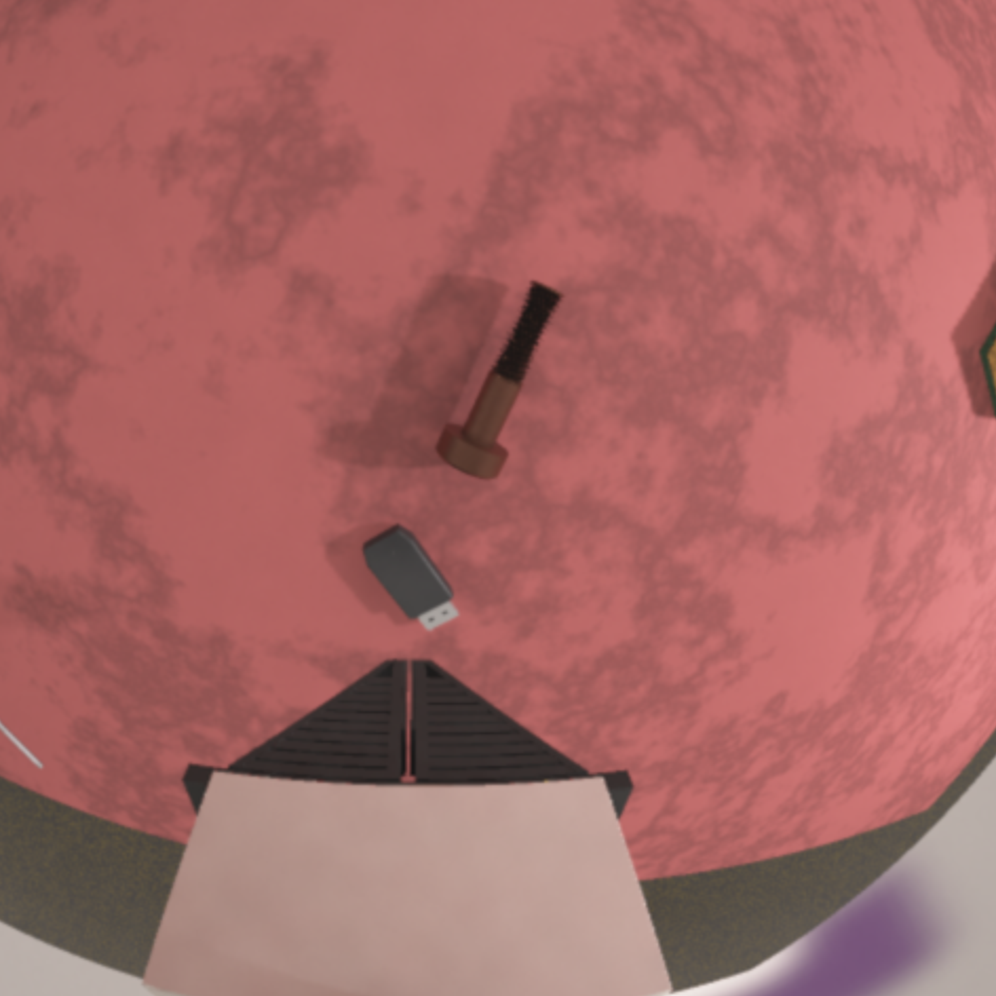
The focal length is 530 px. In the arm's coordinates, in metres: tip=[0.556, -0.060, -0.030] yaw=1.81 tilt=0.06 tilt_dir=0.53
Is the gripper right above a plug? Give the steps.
Plug: at (410, 577)
Going straight down, the gripper lands at: (407, 579)
Gap right in the picture ≈ 0.001 m
Gap up in the picture ≈ 0.001 m
Picture right, in the arm's axes = (cos(yaw), sin(yaw)) = (cos(1.81), sin(1.81)) = (-0.237, 0.972)
Picture up, in the arm's axes = (-sin(yaw), cos(yaw)) = (-0.972, -0.237)
Move = gap right · picture right + gap up · picture up = 0.001 · (-0.237, 0.972) + 0.001 · (-0.972, -0.237) = (-0.001, 0.001) m
New position = tip + move = (0.556, -0.060) + (-0.001, 0.001) = (0.555, -0.059) m
Length of the move = √((-0.001)² + 0.001²) = 0.001 m
Lined up (within 0.02 m)? 0.001 < 0.02, so yes
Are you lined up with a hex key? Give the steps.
Hex key: at (3, 729)
Going straight down, the gripper lands at: (407, 579)
Gap right in the picture ≈ -0.258 m
Gap up in the picture ≈ -0.134 m
Picture right, in the arm's axes = (cos(yaw), sin(yaw)) = (cos(1.81), sin(1.81)) = (-0.237, 0.972)
Picture up, in the arm's axes = (-sin(yaw), cos(yaw)) = (-0.972, -0.237)
Move = gap right · picture right + gap up · picture up = -0.258 · (-0.237, 0.972) + (-0.134) · (-0.972, -0.237) = (0.191, -0.219) m
New position = tip + move = (0.556, -0.060) + (0.191, -0.219) = (0.747, -0.279) m
Length of the move = √(0.191² + (-0.219)²) = 0.291 m
Lined up (within 0.02 m)? 0.291 ≥ 0.02, so no
